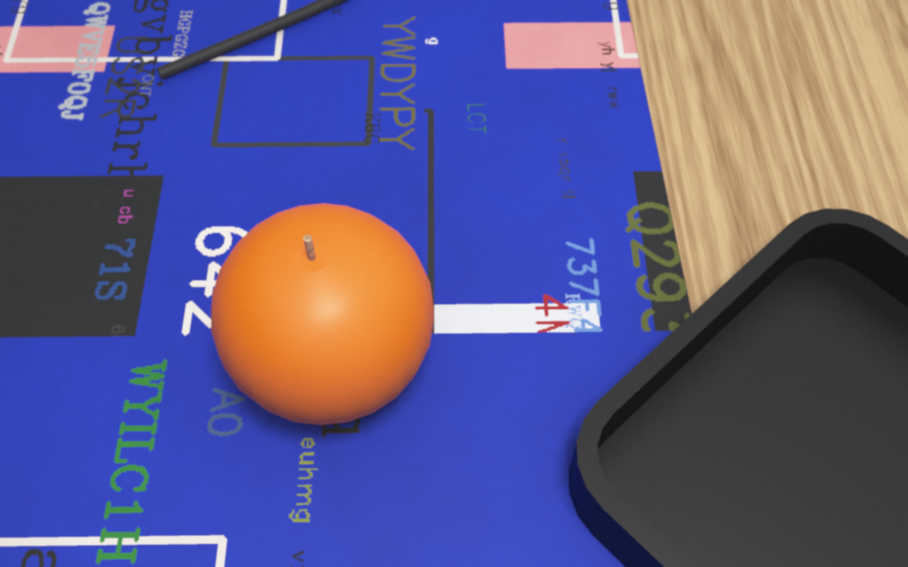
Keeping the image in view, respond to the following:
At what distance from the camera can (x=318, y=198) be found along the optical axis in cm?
38.7

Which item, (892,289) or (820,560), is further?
(892,289)

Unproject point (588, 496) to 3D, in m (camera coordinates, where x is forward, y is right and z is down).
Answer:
(0.300, 0.041, 0.065)

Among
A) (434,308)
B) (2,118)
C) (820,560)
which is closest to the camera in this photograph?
(820,560)

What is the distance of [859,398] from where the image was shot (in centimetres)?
33.8

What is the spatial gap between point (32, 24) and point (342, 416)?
255 millimetres

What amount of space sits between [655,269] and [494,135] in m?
0.09

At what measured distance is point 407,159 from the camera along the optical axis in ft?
1.30

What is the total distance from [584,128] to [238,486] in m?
0.20

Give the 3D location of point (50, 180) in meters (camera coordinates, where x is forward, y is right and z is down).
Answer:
(0.391, -0.160, -0.041)

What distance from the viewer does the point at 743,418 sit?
1.095 feet

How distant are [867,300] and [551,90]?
5.99 inches

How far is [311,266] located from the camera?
11.48 inches

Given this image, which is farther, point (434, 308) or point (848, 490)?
point (434, 308)

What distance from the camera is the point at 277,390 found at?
11.63 inches

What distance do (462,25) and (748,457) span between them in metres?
0.23

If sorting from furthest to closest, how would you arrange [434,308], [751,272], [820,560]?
[434,308]
[751,272]
[820,560]

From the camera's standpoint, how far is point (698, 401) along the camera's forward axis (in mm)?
337

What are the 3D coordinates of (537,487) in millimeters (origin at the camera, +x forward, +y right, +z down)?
(325, 27, 67)

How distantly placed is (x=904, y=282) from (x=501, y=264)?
0.472ft

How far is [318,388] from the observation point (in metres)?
0.29

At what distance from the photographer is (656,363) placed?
319 millimetres
